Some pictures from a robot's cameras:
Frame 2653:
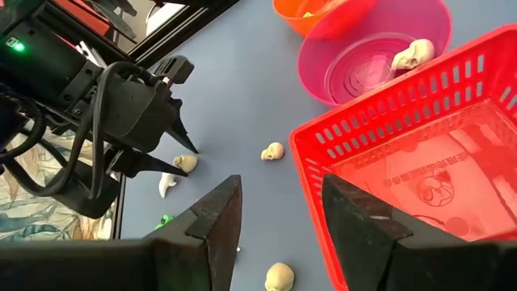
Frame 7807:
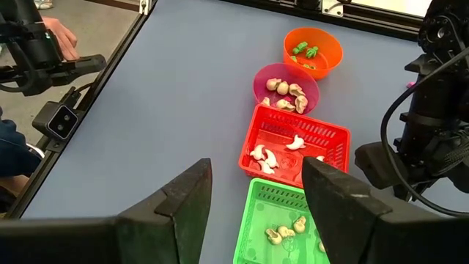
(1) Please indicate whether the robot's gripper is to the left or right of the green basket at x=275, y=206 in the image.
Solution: left
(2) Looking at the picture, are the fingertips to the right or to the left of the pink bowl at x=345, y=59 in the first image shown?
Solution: left
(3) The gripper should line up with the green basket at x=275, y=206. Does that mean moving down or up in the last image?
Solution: down
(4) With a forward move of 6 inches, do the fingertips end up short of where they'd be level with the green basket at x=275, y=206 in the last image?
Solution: yes
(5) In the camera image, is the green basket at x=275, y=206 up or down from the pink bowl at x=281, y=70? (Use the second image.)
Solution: down
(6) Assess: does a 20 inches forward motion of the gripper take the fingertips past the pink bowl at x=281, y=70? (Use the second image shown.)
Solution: yes
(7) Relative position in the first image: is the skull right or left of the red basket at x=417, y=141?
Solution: left
